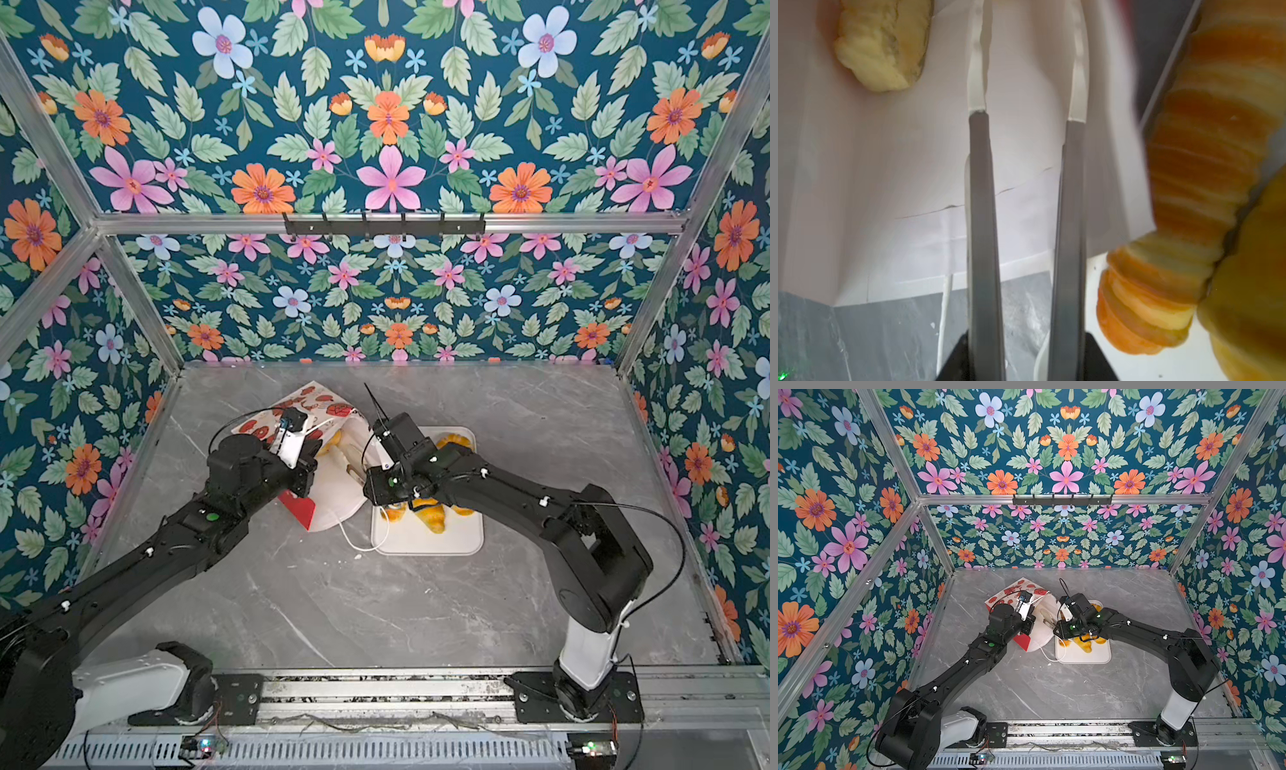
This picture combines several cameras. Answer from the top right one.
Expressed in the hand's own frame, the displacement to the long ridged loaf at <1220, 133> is 0.09 meters right, 0.05 meters up and 0.07 meters forward.
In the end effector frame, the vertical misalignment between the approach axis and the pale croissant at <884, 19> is 0.09 meters up.
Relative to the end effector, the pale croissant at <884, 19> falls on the left.
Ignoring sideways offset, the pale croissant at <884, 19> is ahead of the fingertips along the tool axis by 0.15 meters.
